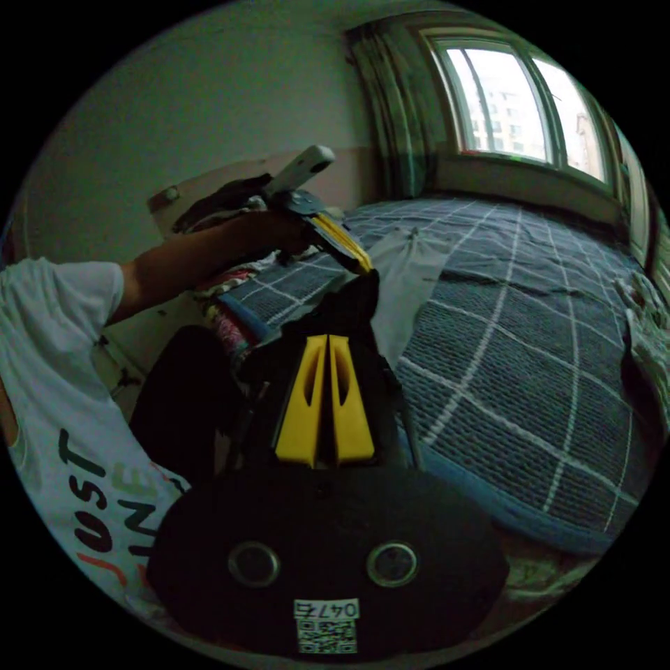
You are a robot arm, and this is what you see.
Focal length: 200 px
What's nearer the camera in this picture, the spot at pixel 500,248 or the spot at pixel 366,186?
spot at pixel 500,248
If you measured straight from the spot at pixel 366,186 to the spot at pixel 417,220 with a ruler, what would you get, in cm?
126.2
Is the spot at pixel 238,310 nearer the camera than the spot at pixel 400,197 is? Yes or no?
yes
which is nearer, the spot at pixel 511,335 or the spot at pixel 417,220
spot at pixel 511,335
What is the direct line distance between the spot at pixel 511,335 and the spot at pixel 500,248, in cm?
55.2
Let me check the distance from the spot at pixel 400,197 to the spot at pixel 179,300. (Unit: cm)
235.6
At what distance from the camera does the spot at pixel 179,300 appear, in cm?
116.5
